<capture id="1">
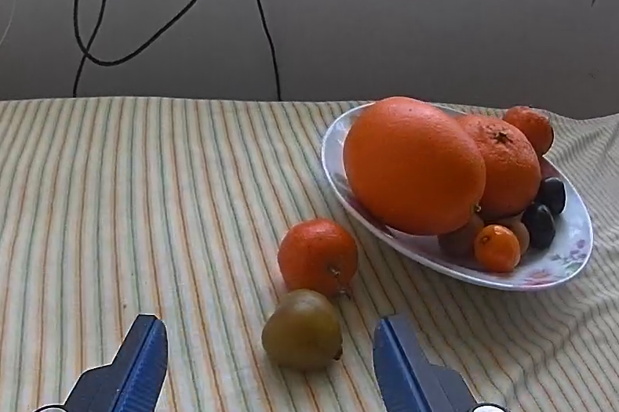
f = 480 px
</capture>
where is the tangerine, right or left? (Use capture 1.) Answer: right
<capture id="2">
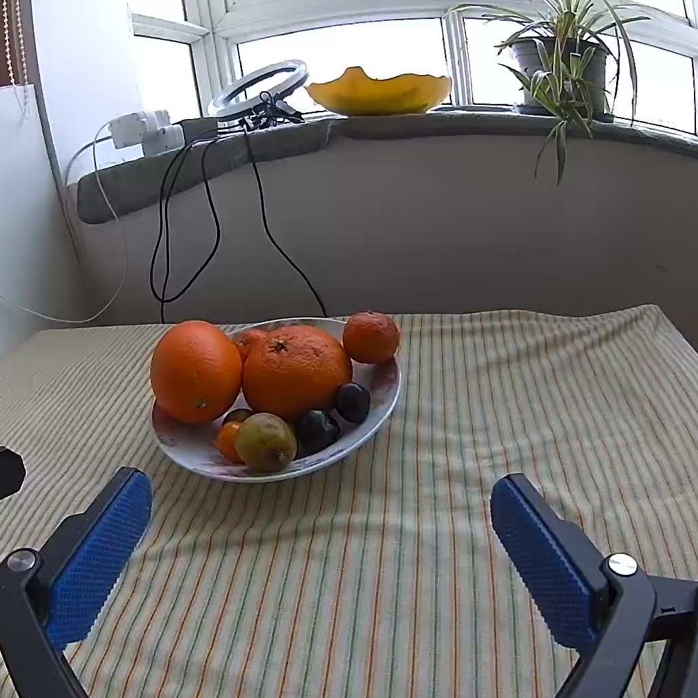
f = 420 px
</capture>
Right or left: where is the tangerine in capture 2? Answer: left
